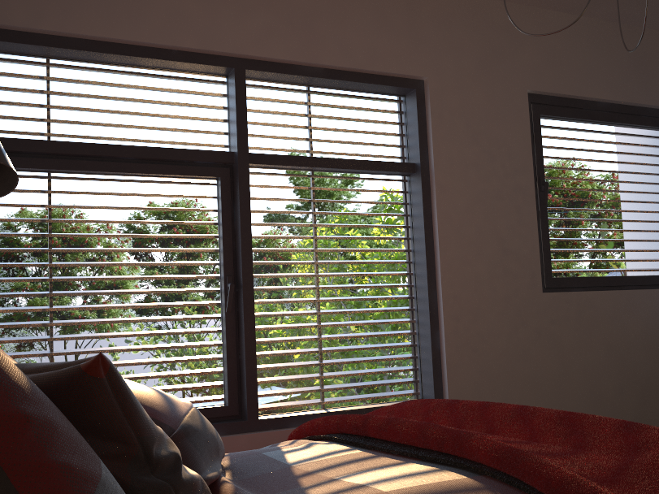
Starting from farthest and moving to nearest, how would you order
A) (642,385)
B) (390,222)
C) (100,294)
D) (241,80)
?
(642,385) > (390,222) > (241,80) > (100,294)

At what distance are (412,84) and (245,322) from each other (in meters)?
1.72

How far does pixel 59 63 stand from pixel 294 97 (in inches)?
48.0

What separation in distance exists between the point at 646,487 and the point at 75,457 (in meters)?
1.08

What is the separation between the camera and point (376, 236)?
4171 millimetres

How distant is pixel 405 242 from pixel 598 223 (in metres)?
1.44

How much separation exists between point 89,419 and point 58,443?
242mm

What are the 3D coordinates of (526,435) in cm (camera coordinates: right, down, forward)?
(54, 52, 195)

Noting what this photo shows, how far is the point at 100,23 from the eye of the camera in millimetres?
3509

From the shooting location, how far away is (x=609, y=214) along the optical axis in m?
4.80

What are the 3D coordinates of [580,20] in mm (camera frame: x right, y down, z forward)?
(1685, -1518, 4796)

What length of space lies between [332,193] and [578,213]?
173 cm

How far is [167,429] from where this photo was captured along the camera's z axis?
1.77 m

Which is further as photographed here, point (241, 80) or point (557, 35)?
point (557, 35)

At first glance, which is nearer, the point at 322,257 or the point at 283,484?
the point at 283,484

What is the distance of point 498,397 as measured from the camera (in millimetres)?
4165

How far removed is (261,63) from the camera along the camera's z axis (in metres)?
3.87

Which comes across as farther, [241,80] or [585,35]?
[585,35]

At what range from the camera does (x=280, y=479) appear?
188 cm

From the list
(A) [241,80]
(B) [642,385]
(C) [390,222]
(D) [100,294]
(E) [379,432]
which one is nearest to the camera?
(E) [379,432]

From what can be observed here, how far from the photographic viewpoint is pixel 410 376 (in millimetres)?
4144

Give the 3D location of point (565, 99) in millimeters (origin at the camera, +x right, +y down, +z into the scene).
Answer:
(1565, -976, 4723)

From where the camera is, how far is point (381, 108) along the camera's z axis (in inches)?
169
